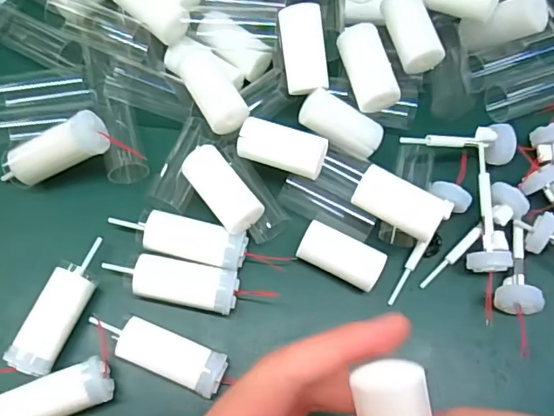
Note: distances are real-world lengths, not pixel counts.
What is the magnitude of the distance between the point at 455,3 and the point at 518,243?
127 mm

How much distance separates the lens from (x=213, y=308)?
0.236 metres

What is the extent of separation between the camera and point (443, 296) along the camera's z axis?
0.258 meters

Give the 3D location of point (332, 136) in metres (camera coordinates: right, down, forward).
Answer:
(0.028, -0.036, 0.267)

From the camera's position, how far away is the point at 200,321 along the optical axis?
25.1cm

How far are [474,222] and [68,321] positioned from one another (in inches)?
8.05

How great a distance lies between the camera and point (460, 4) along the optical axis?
27.6 centimetres

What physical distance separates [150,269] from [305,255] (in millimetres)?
74

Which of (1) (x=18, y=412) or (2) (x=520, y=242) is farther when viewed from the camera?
(2) (x=520, y=242)

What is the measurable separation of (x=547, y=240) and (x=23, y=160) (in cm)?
25.9

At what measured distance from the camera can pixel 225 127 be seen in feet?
0.836

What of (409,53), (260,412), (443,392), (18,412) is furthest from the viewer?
(409,53)

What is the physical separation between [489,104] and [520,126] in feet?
0.067

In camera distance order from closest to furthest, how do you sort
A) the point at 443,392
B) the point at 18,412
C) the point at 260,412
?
the point at 260,412 < the point at 18,412 < the point at 443,392

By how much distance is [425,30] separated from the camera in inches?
10.78

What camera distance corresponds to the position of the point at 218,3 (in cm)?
29.0

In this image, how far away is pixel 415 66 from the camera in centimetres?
27.3

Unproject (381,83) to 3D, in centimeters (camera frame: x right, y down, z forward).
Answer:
(5.2, -6.1, 26.5)

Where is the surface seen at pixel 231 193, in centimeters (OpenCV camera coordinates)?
(-2.1, -0.7, 24.2)

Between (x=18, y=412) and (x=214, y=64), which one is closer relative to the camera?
(x=18, y=412)

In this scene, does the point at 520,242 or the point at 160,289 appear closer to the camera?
the point at 160,289

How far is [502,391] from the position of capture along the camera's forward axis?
0.246 metres

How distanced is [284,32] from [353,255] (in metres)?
0.117
